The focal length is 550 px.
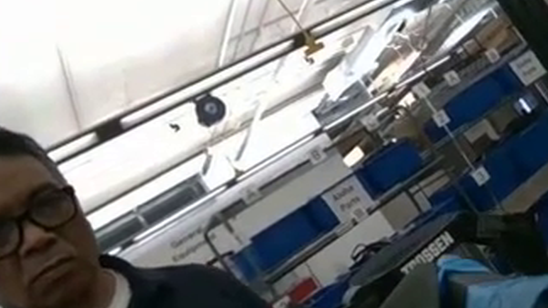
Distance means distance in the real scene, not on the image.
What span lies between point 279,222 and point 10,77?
1.808m

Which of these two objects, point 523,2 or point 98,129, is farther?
point 98,129

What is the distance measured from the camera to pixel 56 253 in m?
0.680

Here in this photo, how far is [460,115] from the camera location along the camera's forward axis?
376.6 cm

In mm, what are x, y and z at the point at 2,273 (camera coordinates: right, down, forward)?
(-298, 135, 671)

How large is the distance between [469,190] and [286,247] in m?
1.333

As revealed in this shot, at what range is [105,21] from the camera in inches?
142.44

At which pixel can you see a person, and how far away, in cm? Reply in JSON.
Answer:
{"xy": [41, 302], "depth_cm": 68.1}

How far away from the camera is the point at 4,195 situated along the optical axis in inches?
26.17

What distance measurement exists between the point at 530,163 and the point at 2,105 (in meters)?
3.511

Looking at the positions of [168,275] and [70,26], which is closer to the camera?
[168,275]

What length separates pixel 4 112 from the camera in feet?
12.531

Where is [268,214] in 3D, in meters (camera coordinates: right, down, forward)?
(-0.025, 0.371, 3.411)

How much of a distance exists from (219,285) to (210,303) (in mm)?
37

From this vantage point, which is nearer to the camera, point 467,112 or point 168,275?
point 168,275

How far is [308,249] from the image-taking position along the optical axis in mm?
3284

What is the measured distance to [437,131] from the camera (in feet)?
12.227

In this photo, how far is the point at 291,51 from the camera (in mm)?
3542
